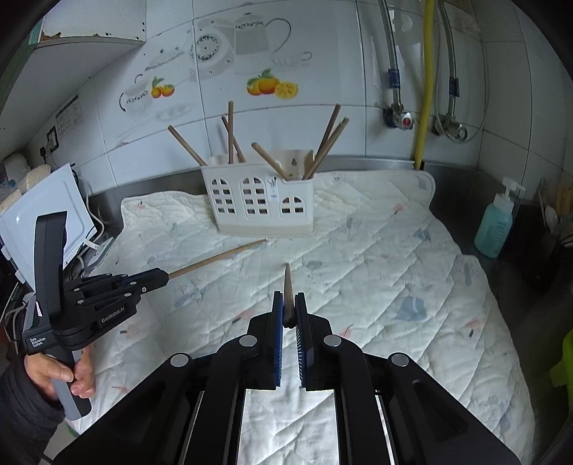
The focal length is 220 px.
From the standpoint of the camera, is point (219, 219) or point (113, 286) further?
point (219, 219)

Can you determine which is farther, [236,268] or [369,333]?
[236,268]

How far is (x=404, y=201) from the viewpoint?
0.43 meters

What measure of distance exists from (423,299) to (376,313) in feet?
0.24

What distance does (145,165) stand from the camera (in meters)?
0.45

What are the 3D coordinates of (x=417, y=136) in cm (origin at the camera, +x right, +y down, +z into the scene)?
(28.1, -22.6, 36.7)

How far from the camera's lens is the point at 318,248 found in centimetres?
36.4

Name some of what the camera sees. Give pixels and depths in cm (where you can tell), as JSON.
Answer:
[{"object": "yellow pipe", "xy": [427, 82], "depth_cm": 27.2}, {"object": "teal soap bottle", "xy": [496, 225]}, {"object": "white appliance", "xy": [43, 194]}]

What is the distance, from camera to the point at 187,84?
339 mm

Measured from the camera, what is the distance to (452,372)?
0.16 meters

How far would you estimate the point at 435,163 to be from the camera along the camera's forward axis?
38.0 cm

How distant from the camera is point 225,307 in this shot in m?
0.28

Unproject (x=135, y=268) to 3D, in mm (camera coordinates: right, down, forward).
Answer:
(-292, 48, 359)

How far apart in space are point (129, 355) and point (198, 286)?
153 mm

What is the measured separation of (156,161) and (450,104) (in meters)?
0.68

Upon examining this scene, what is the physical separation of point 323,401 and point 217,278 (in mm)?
232

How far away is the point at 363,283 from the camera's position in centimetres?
29.0

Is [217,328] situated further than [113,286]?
Yes
